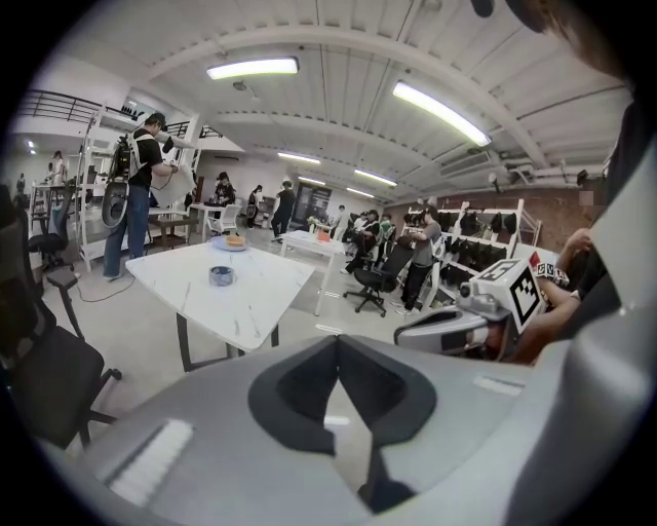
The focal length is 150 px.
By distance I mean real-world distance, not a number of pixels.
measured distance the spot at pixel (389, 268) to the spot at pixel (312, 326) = 1.34 m
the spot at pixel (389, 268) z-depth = 2.15 m
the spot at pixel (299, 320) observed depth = 1.54 m
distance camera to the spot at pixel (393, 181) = 3.67 m
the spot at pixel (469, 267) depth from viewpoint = 1.75 m
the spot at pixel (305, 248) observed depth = 1.51 m
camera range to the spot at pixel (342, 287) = 2.64 m
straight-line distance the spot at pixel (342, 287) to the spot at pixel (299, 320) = 1.23 m
